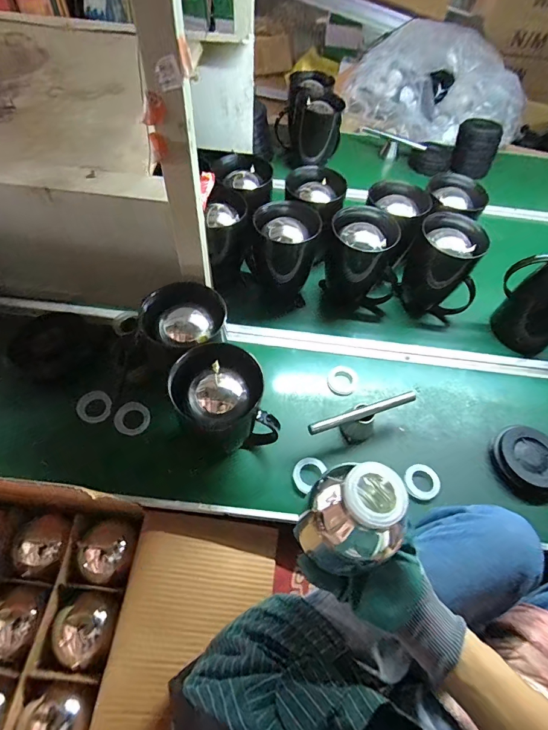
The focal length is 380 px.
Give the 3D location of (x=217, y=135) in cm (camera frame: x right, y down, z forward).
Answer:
(-15.0, -60.9, 101.0)

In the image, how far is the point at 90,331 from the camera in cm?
71.3

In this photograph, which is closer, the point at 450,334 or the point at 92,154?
the point at 92,154

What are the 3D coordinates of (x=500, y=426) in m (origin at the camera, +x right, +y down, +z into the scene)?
(0.423, 0.115, 0.712)

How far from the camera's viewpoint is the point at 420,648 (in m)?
0.381

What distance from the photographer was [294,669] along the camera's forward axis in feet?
1.344

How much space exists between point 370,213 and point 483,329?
38.0 centimetres

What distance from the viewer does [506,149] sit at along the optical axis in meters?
1.643

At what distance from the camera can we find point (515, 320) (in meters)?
0.962

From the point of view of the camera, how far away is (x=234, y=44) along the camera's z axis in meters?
0.845

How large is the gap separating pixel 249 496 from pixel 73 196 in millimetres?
538

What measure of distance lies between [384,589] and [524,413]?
495mm

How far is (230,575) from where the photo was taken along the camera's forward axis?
23.94 inches

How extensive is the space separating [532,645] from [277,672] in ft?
1.015

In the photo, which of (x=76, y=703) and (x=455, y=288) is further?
(x=455, y=288)

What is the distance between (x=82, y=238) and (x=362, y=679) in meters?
0.732

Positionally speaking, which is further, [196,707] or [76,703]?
[76,703]

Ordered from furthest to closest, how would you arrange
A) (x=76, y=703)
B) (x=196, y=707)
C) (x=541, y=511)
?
(x=541, y=511), (x=76, y=703), (x=196, y=707)

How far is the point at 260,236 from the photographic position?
2.429ft

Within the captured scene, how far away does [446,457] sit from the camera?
69.6 cm

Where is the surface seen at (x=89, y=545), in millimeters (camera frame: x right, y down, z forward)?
(-304, 297, 626)

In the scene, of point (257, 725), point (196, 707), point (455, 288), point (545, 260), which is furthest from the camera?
point (455, 288)

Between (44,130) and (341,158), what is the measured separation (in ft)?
3.491
